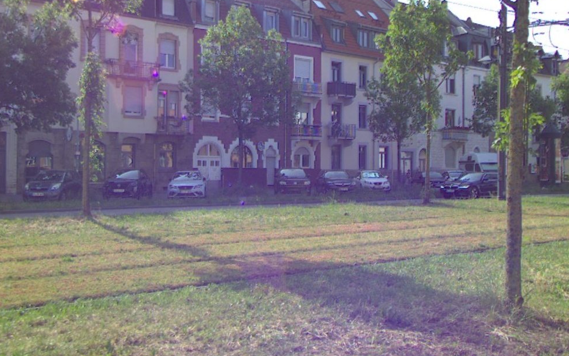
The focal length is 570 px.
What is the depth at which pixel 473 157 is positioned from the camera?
148 feet

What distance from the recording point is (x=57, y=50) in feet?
81.0

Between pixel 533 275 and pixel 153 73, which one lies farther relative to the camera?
pixel 153 73

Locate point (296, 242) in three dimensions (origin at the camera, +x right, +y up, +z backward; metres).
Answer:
(0.19, -1.13, -10.59)

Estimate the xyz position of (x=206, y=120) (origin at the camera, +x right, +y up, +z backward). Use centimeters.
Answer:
(-562, 393, -4019)

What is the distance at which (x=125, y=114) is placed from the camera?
35.4 m

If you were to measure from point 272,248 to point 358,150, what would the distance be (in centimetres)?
4129

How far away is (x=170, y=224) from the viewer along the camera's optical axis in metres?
13.0

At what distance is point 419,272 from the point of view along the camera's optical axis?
7672 millimetres

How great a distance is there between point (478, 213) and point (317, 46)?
31703 mm

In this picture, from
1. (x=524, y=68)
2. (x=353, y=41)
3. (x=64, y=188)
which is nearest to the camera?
(x=524, y=68)

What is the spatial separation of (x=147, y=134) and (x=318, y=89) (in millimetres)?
15221

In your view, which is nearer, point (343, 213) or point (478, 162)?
point (343, 213)

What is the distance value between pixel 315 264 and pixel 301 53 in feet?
127

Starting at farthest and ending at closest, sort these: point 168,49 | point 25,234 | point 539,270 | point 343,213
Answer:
point 168,49 > point 343,213 > point 25,234 > point 539,270

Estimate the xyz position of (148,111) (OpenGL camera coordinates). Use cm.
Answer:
(-886, 411, -3638)

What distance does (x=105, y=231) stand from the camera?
1154 centimetres

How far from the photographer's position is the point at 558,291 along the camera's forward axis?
22.4 ft

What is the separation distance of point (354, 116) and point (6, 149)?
2883 centimetres

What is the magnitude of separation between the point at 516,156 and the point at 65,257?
239 inches

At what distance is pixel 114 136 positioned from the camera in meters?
35.3

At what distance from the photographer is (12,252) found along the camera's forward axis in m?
8.71

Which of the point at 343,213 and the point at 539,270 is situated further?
the point at 343,213
